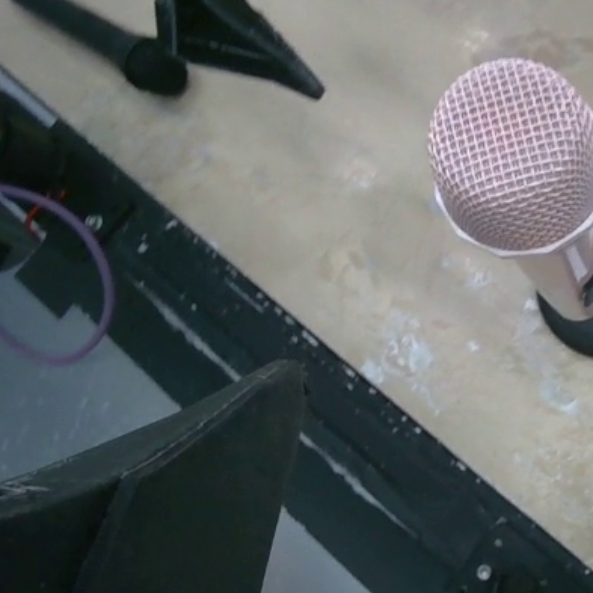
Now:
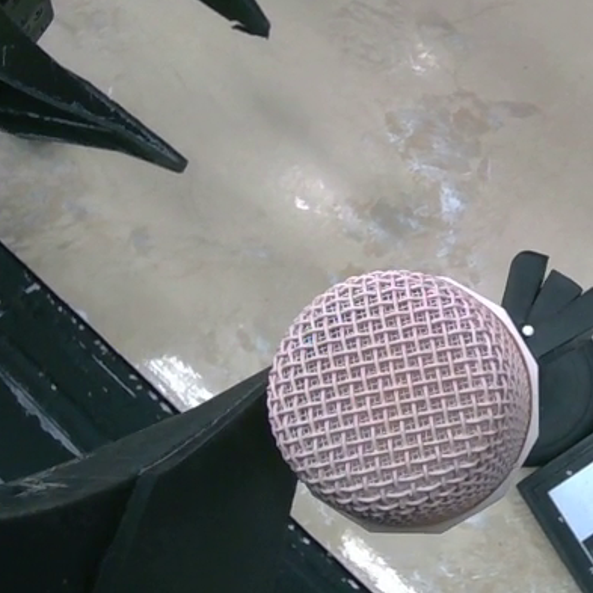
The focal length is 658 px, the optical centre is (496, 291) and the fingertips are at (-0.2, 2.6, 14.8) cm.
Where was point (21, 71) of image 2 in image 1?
out of view
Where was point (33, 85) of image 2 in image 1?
[227, 11]
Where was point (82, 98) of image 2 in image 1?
[257, 26]
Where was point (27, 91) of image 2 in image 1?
[222, 17]
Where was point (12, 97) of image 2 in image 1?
[205, 26]
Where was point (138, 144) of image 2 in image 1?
[290, 71]
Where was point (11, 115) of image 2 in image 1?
[197, 45]
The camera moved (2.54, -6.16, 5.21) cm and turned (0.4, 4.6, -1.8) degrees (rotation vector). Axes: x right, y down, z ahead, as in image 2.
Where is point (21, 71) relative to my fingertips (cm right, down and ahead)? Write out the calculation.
Same point in image 1: out of view, so can't triangulate
Depth by eye ≈ 23.7 cm
Right of the camera ≈ -17.4 cm
Down from the camera ≈ -8.0 cm
Offset = (right, down, depth) − fingertips = (-17.4, -8.0, 23.7) − (-0.2, 2.6, 14.8) = (-17.2, -10.6, 8.9) cm
Between the fingers? no
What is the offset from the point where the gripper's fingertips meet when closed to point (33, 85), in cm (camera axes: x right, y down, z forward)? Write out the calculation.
Same point in image 1: (227, 11)
Lens distortion: small
With the camera's turn undone = (227, 11) rotated by (-0.4, -4.6, 1.8) degrees = (173, -3)
Parallax in x = 173 − 33 = 140 px
Pixels from centre = 173 − 496 = -323 px
Depth = (focal length × move right − pixels from centre × move ahead) / parallax = (658 × 2.54 − (-323) × 5.21) / 140 = (1671.32 − (-1682.83)) / 140 = 3354.15 / 140 = 24.0 cm
Right of the camera ≈ -17.2 cm
Down from the camera ≈ -7.6 cm
Offset = (right, down, depth) − fingertips = (-17.2, -7.6, 24.0) − (-0.2, 2.6, 14.8) = (-17.0, -10.2, 9.2) cm
Between the fingers? no
